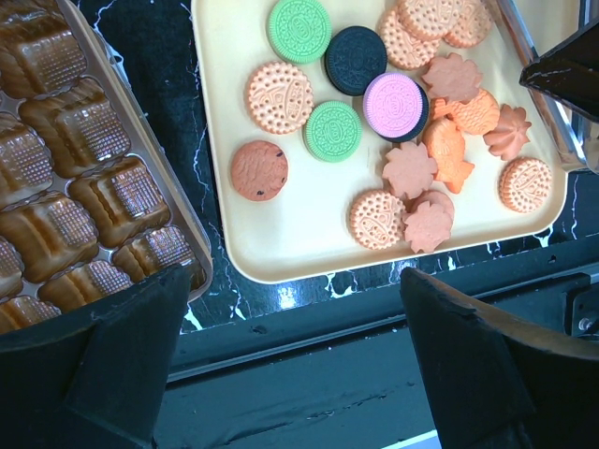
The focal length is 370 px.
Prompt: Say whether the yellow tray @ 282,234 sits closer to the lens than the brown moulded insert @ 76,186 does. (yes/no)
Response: No.

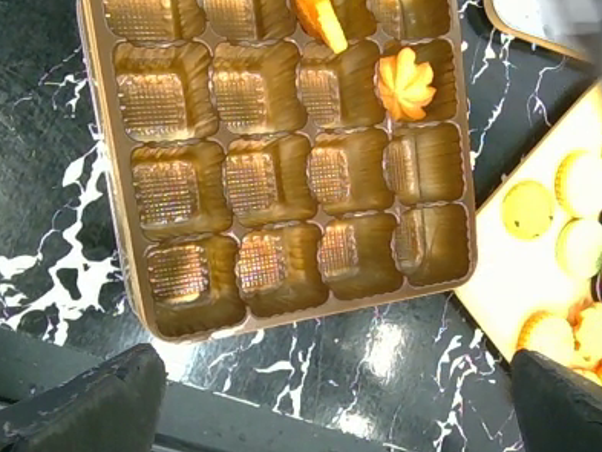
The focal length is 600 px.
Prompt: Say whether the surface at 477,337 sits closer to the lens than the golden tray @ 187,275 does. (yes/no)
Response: No.

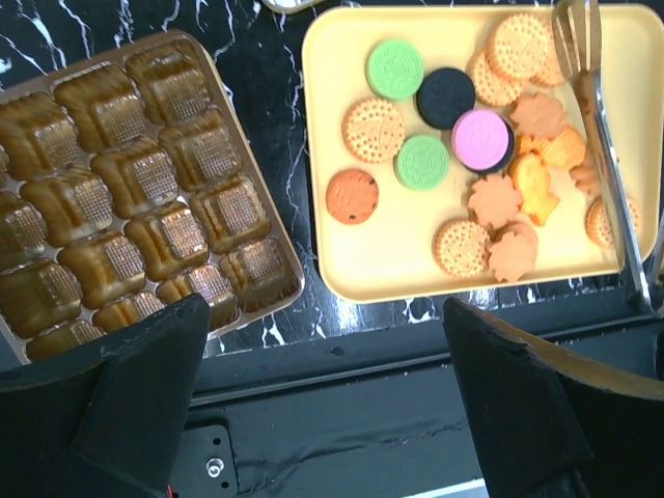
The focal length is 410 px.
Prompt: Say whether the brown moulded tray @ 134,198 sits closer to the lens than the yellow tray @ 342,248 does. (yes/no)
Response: Yes.

